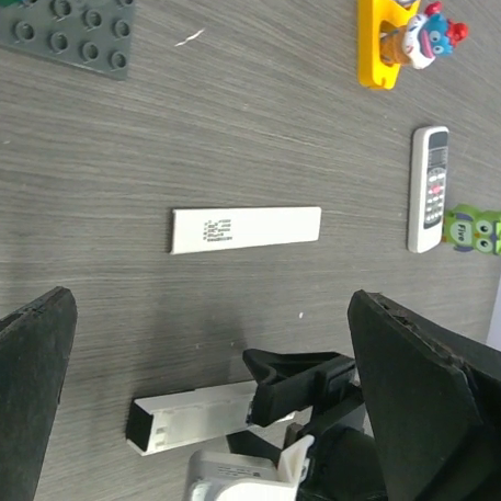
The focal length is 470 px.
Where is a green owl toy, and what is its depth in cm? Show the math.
Position in the image: (473, 227)
Opposite edges: (473, 249), (477, 209)
Size in pixels = √((477 - 473)² + (249 - 209)²) = 40 px
Actual size ≈ 4.8 cm
Distance from the camera = focal length · actual size / size in pixels = 470 · 4.8 / 40 = 56.4 cm
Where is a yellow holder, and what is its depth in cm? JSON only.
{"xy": [378, 10], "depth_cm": 38.6}
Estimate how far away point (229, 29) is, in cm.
30.6
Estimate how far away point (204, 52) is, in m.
0.296
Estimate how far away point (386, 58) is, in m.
0.398
